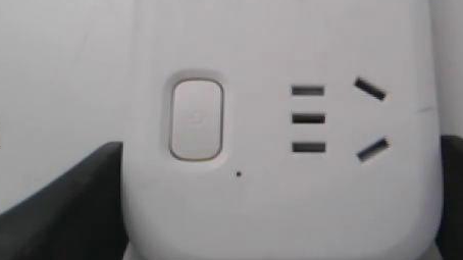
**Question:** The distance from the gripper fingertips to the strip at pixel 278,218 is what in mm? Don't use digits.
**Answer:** Nineteen millimetres.

